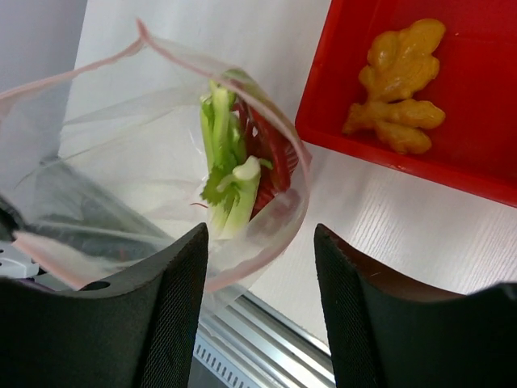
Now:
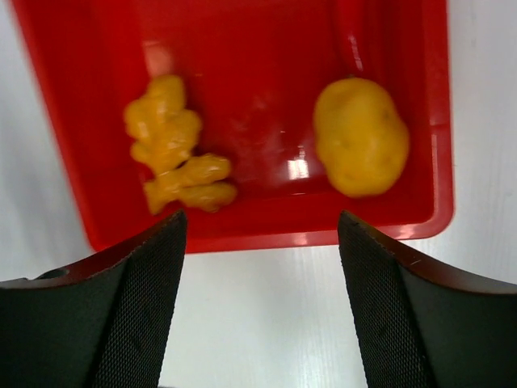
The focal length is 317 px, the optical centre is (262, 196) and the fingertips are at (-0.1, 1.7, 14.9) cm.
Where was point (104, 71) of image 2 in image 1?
out of view
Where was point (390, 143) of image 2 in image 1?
out of view
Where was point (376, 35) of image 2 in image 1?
out of view
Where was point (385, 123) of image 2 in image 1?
out of view
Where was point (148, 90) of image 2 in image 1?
[411, 26]
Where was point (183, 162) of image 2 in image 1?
[399, 100]
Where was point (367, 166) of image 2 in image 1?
out of view
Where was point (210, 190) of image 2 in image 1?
[409, 132]
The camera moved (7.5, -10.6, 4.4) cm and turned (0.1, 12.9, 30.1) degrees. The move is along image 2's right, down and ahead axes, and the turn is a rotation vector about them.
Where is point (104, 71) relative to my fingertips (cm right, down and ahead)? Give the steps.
Match in image 1: out of view, so can't triangulate
Depth by eye: about 29.5 cm
Right of the camera: about -14.9 cm
Down from the camera: about -11.7 cm
Offset = (right, down, depth) - fingertips = (-14.9, -11.7, 29.5) - (-0.1, 1.7, 14.9) = (-14.8, -13.4, 14.6) cm
Between the fingers? no
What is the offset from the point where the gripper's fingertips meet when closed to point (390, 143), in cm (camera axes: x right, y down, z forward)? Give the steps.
Match in image 1: out of view, so can't triangulate
Depth by eye: about 21.6 cm
Right of the camera = (x - centre x) * depth / focal length = (390 - 262) * 21.6 / 317 = 8.7 cm
Down from the camera = (y - centre y) * depth / focal length = (143 - 196) * 21.6 / 317 = -3.6 cm
Offset = (right, down, depth) - fingertips = (8.7, -3.6, 21.6) - (-0.1, 1.7, 14.9) = (8.8, -5.3, 6.7) cm
Between the fingers? no
